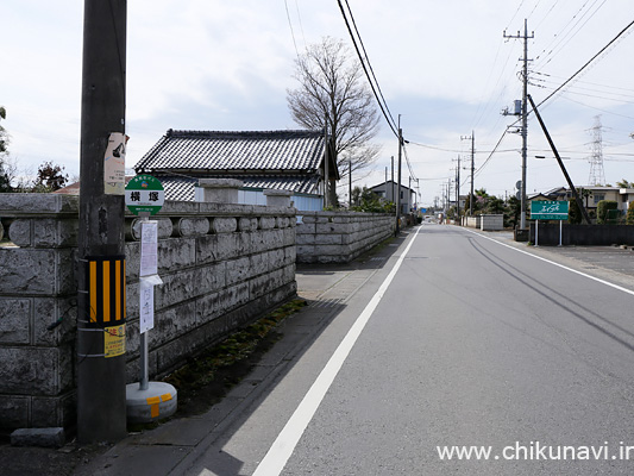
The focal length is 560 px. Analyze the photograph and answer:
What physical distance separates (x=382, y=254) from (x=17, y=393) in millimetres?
19959

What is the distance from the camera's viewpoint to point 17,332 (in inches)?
155

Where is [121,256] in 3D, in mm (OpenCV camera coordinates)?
(-1410, 133, 4071)

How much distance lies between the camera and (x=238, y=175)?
25.7m

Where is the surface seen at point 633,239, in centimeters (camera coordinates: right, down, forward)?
(1631, 9, 2895)

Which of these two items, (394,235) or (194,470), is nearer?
(194,470)

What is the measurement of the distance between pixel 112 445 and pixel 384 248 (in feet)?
78.9

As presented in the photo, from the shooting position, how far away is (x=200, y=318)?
6203mm

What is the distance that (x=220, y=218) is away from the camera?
22.0 ft

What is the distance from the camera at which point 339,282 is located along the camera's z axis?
1365 centimetres

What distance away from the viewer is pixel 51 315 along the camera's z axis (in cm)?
392

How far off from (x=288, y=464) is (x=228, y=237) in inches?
148

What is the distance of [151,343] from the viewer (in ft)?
16.7

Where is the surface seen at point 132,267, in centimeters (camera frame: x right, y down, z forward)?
(-154, 24, 470)

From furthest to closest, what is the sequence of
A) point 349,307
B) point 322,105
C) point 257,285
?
point 322,105, point 349,307, point 257,285

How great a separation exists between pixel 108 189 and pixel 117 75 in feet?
2.76

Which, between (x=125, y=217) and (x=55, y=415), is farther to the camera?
(x=125, y=217)

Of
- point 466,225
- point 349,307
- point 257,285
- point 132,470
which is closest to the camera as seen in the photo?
point 132,470

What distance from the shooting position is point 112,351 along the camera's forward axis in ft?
13.1

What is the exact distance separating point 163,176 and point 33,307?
75.4 feet

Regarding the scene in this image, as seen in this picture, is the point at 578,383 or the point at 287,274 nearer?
the point at 578,383

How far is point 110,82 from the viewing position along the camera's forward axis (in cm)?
403

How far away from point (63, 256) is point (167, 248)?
1.41 m
